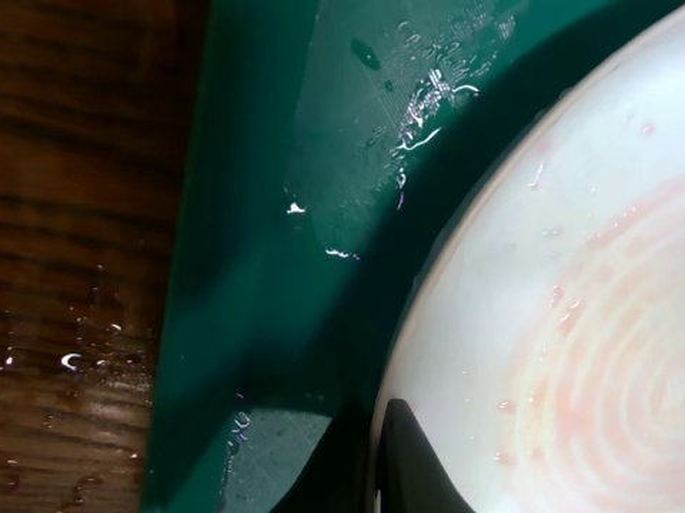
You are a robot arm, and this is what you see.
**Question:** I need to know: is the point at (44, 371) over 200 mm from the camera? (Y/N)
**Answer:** N.

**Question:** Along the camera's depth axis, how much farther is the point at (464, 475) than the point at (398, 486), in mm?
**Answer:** 49 mm.

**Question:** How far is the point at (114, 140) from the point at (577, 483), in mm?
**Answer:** 133 mm.

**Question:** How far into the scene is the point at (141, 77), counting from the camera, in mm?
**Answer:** 80 mm.

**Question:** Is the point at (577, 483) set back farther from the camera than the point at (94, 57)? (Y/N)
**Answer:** Y.

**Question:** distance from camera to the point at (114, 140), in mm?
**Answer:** 82 mm.

